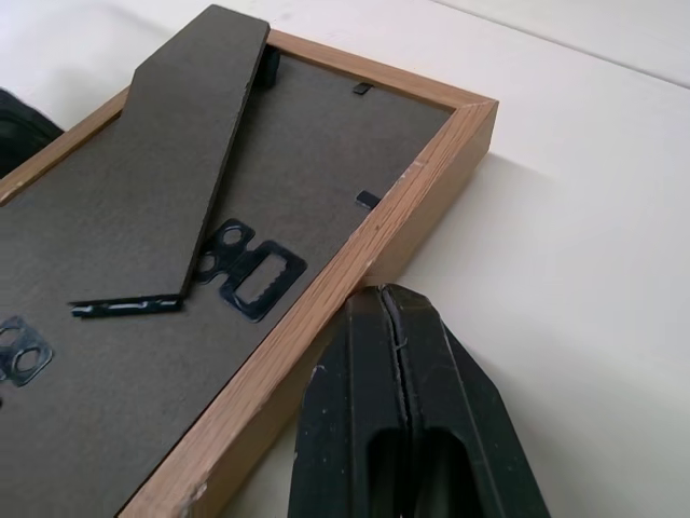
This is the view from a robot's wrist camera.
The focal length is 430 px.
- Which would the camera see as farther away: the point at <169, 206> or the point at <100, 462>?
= point at <169, 206>
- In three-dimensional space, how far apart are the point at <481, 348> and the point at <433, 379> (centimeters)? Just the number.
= 5.0
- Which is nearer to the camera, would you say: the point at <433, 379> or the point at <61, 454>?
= point at <433, 379>
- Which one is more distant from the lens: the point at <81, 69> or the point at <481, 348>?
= point at <81, 69>
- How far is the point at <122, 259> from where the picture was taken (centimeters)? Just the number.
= 11.3
